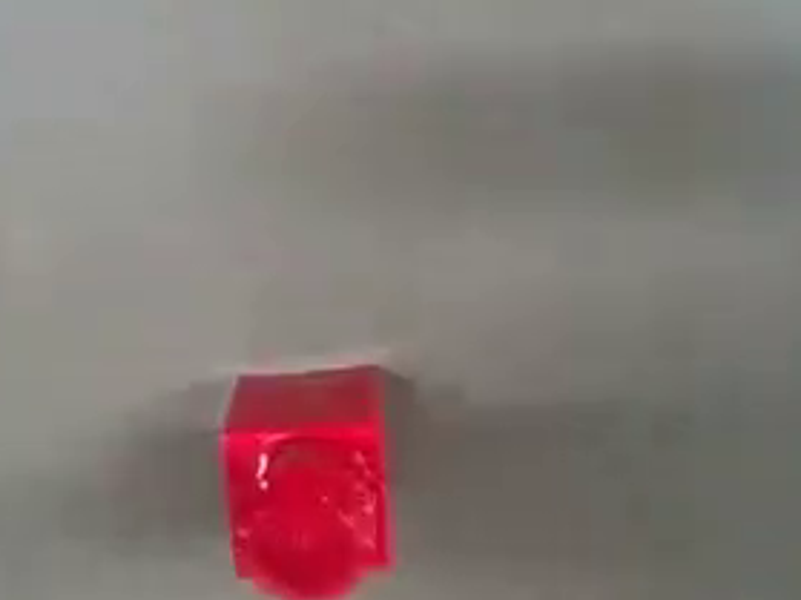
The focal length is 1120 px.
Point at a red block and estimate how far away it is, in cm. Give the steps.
Location: (305, 483)
Endpoints: (223, 488), (390, 483)
Apparent size = √((390 − 223)² + (488 − 483)²) = 167 px
True size ≈ 3.2 cm
Distance = focal length × true size / apparent size = 1120 × 3.2 / 167 = 21.5 cm
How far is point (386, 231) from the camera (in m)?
0.240
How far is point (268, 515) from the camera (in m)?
0.213
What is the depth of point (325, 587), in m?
0.214
